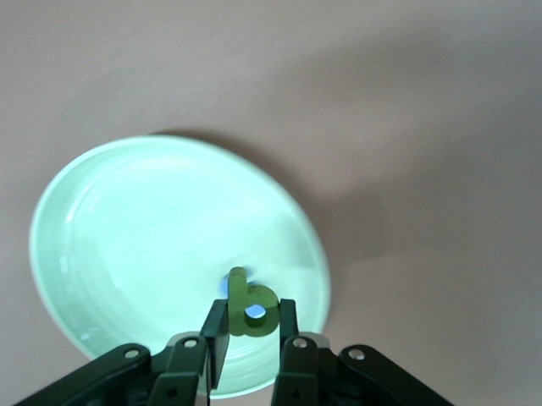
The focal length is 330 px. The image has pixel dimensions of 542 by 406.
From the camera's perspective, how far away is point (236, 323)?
14.7 centimetres

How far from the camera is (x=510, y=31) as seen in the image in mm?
167

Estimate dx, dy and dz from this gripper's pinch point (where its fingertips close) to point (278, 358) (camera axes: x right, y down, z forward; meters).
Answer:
(0.014, 0.048, 0.072)

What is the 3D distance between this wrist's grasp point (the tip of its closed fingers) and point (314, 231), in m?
0.080

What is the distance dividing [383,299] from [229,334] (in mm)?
122

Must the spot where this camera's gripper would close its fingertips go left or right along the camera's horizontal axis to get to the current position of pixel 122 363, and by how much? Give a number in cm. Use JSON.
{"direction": "left", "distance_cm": 3.8}

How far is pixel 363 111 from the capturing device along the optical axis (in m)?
0.188

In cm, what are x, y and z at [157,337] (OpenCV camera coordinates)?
(-9.3, 10.5, 26.1)

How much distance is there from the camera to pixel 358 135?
0.193 meters

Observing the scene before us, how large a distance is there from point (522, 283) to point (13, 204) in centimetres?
35.9

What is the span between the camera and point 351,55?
0.179 meters

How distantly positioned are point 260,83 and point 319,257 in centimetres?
10.7

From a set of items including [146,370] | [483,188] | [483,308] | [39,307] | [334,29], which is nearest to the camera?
[146,370]

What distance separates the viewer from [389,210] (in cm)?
20.7

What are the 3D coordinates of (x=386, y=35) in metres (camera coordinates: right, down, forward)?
(0.060, -0.091, 0.173)

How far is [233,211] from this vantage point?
0.706 feet

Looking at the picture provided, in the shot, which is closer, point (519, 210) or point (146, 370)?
point (146, 370)

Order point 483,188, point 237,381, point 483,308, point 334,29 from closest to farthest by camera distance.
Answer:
1. point 334,29
2. point 483,188
3. point 483,308
4. point 237,381

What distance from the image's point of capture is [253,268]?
228mm

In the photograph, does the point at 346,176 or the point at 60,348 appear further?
the point at 60,348

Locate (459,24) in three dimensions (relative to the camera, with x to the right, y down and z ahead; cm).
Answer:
(9.6, -9.4, 16.8)

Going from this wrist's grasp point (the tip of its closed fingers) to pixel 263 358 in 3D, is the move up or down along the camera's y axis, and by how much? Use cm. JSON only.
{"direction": "down", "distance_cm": 5.1}

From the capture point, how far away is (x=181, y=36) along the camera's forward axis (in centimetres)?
18.5

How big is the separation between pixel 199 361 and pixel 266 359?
150 mm

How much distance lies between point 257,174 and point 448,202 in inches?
4.70

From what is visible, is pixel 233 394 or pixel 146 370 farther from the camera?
pixel 233 394

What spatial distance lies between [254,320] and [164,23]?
0.551 ft
